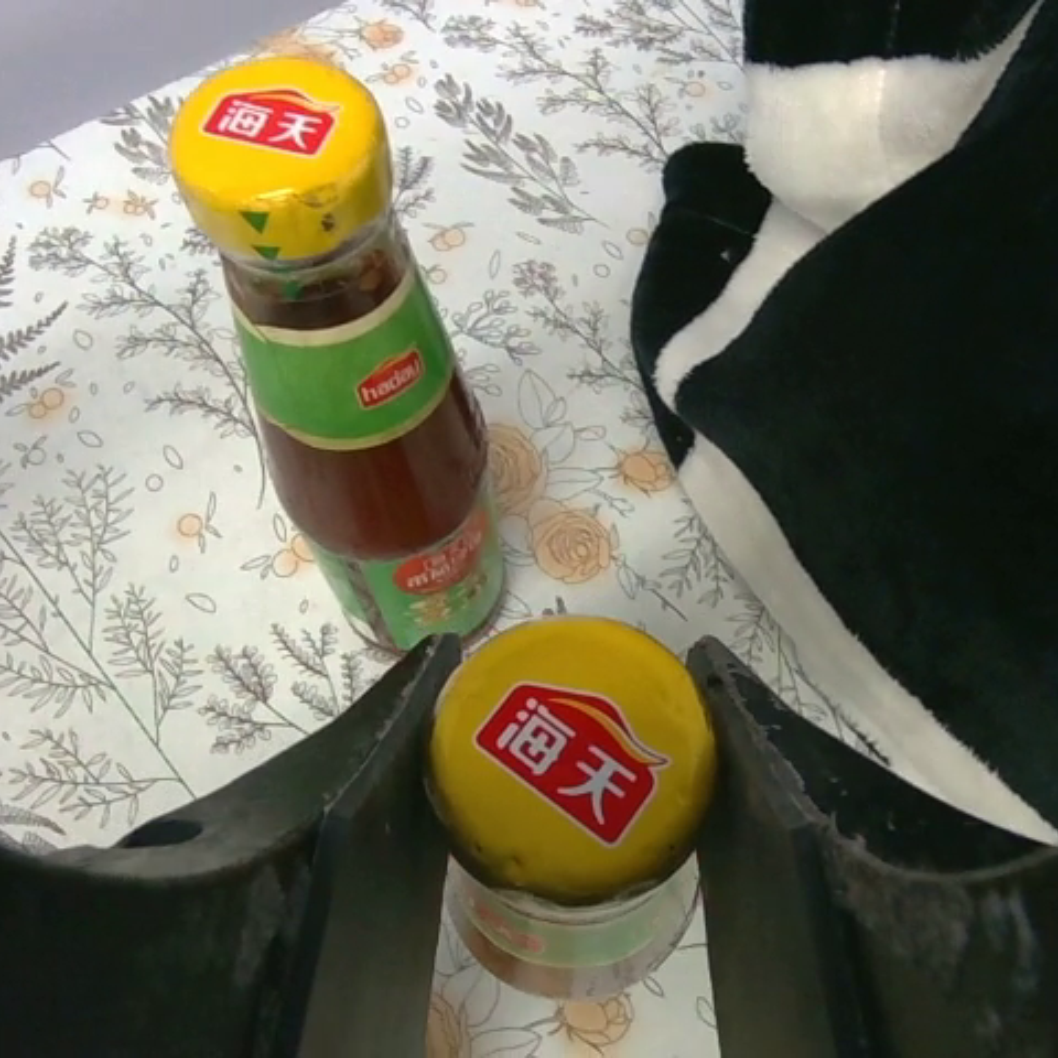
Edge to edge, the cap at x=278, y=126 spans 3.2 cm.
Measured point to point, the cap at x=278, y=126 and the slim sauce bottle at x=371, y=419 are 5.8 cm apart.
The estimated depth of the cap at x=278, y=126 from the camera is 14.2 cm.
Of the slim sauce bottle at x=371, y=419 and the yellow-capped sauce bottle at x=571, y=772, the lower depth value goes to the yellow-capped sauce bottle.
